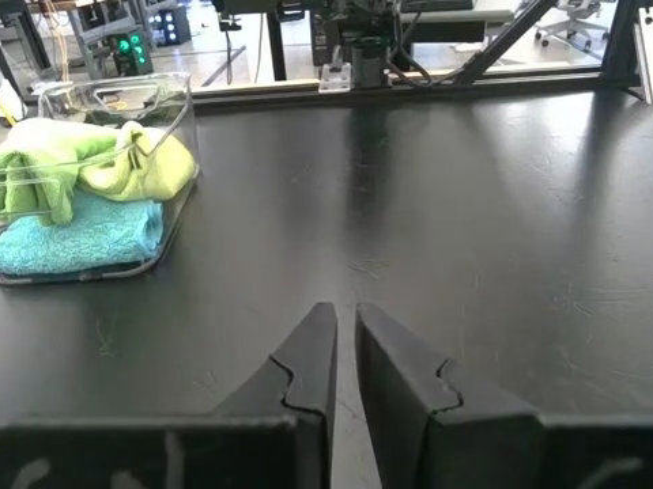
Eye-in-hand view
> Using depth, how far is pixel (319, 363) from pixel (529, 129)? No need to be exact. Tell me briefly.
Taking depth into account, pixel (319, 363) and pixel (529, 129) are 0.60 m apart.
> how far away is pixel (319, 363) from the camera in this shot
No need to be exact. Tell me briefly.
The camera sees pixel (319, 363) at a depth of 0.07 m.
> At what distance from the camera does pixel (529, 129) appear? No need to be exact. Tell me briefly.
The estimated depth of pixel (529, 129) from the camera is 0.58 m.
